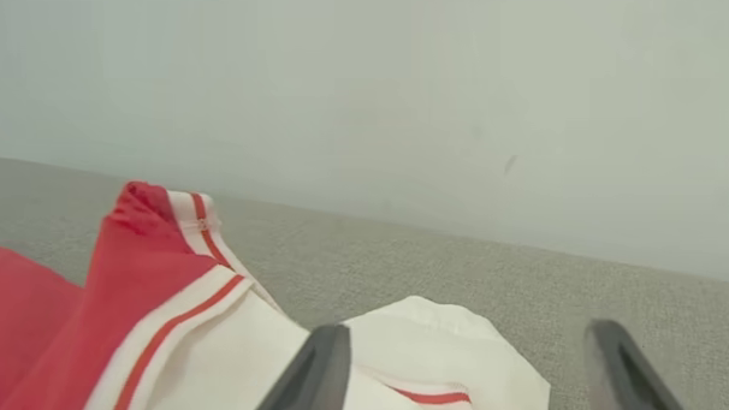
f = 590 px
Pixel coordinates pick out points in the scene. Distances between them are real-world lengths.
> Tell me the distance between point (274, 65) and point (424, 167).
15.9 cm.
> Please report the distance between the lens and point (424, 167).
55.5 cm.
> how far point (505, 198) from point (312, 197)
19.9 cm.
